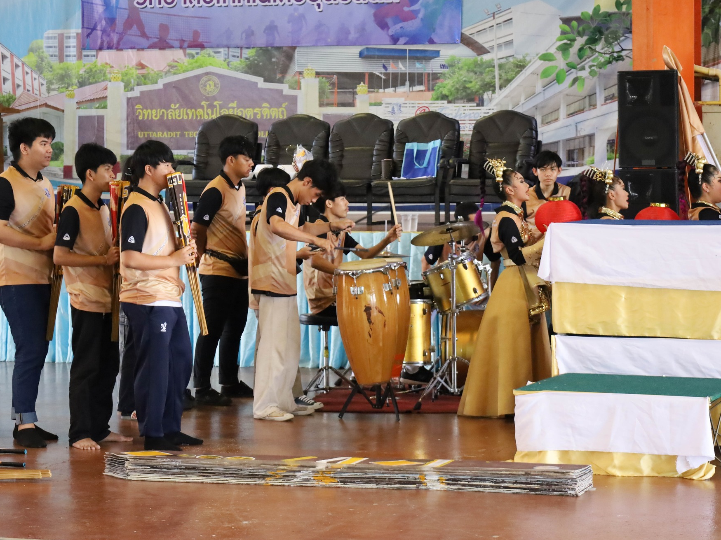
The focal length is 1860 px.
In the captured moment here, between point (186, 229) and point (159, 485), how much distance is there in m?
1.37

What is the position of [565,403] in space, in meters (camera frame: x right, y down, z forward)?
(0.83, 0.54, 7.50)

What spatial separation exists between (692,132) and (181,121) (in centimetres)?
1158

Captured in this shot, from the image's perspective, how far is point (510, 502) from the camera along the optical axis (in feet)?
21.7

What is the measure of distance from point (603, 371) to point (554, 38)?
13762 millimetres

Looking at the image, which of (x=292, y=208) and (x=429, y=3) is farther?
(x=429, y=3)

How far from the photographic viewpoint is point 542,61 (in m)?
21.9

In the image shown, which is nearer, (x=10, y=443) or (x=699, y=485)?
(x=699, y=485)

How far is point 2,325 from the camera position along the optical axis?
1624cm

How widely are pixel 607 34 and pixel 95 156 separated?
1336cm

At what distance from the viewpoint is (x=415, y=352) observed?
1280 cm

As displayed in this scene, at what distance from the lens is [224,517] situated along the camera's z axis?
6256mm

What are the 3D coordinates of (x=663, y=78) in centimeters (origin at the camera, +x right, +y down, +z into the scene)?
(189, -119, 1161)

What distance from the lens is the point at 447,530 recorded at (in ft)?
19.3

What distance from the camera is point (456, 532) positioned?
229 inches

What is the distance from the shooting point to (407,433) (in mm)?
9538

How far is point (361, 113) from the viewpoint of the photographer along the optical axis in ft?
65.6

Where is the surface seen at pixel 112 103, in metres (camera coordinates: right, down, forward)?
(-3.16, -2.12, 23.75)

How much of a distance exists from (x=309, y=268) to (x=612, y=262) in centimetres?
408

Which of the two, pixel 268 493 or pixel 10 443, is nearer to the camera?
pixel 268 493

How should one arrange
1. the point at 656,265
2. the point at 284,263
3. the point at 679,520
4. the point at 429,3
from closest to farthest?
the point at 679,520
the point at 656,265
the point at 284,263
the point at 429,3

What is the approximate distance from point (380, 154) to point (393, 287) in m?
9.11

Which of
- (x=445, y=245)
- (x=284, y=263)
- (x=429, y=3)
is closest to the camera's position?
(x=284, y=263)
